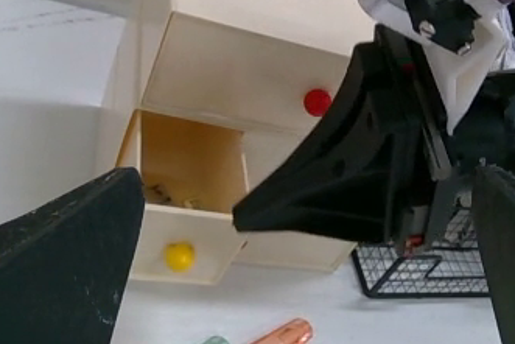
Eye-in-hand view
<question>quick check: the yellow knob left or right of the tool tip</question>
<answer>left</answer>
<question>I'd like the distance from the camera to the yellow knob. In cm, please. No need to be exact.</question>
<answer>37 cm</answer>
